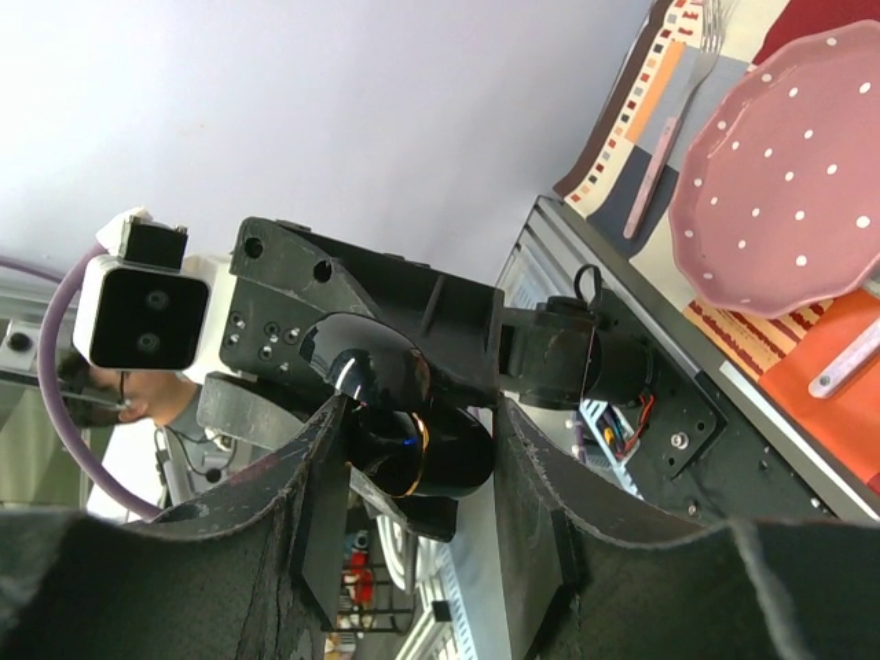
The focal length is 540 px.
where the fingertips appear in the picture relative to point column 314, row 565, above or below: above
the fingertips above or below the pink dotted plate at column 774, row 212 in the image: below
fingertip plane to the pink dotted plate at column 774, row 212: 9 inches
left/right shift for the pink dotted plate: right 10 inches
